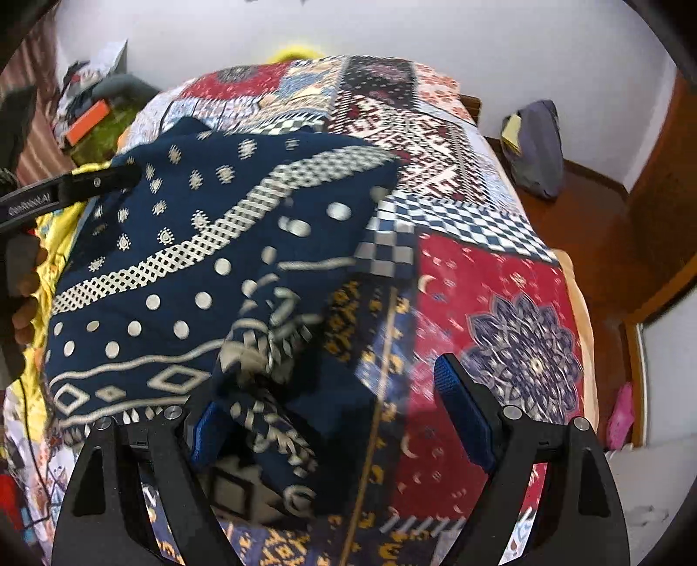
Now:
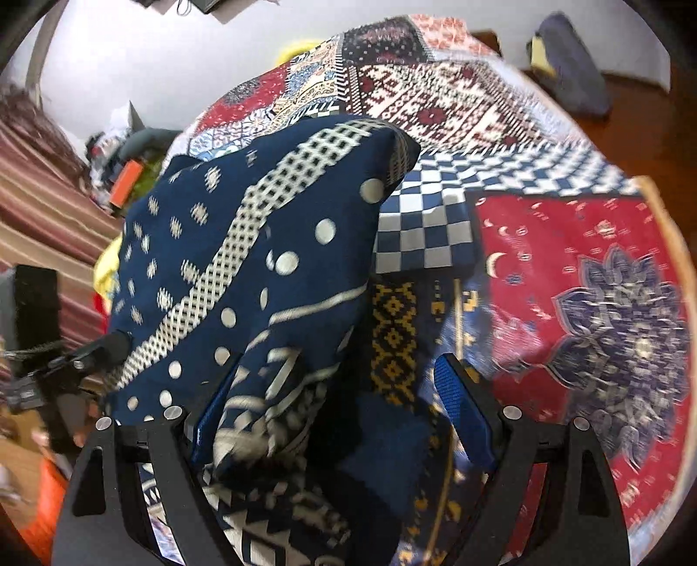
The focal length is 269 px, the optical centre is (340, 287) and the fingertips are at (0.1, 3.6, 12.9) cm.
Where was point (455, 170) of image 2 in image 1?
[407, 207]
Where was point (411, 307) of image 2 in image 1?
[354, 300]
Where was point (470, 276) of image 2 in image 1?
[405, 288]
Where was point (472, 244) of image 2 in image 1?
[412, 265]
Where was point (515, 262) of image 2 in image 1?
[442, 286]
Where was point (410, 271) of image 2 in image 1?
[358, 273]
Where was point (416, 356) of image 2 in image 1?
[352, 340]
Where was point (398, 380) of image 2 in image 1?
[337, 356]
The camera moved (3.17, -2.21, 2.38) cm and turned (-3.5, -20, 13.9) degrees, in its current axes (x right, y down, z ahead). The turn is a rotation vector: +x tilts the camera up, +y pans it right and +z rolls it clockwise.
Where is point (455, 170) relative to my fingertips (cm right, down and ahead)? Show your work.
Match in image 1: (407, 207)
Lens distortion: too large to triangulate
Depth by eye ≈ 18.6 cm
Right of the camera ≈ 9.2 cm
Down from the camera ≈ -9.4 cm
Offset = (right, down, depth) - fingertips = (9.2, -9.4, 18.6) - (0.1, 3.6, 12.9) = (9.1, -13.0, 5.7) cm
Would the fingertips close on that exact spot? no
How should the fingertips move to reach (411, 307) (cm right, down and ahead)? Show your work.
Match in image 1: (354, 300)
Lens distortion: small
Corrected for the turn = (354, 300) rotated by (3.5, 20, -13.9) degrees = (454, 268)
Disparity in x = 454 - 411 = 43 px
Pixels from centre = 454 - 340 = 114 px
Depth = (focal length × move right - pixels from centre × move ahead) / disparity = (269 × 3.17 - 114 × 2.38) / 43 = (852.73 - 271.32) / 43 = 581.41 / 43 = 13.5 cm
Right of the camera = (x - centre x) × depth / focal length = (411 - 340) × 13.5 / 269 = 3.6 cm
Down from the camera = (y - centre y) × depth / focal length = (307 - 287) × 13.5 / 269 = 1.0 cm
Offset = (right, down, depth) - fingertips = (3.6, 1.0, 13.5) - (0.1, 3.6, 12.9) = (3.5, -2.6, 0.6) cm
Would the fingertips close on that exact spot? no
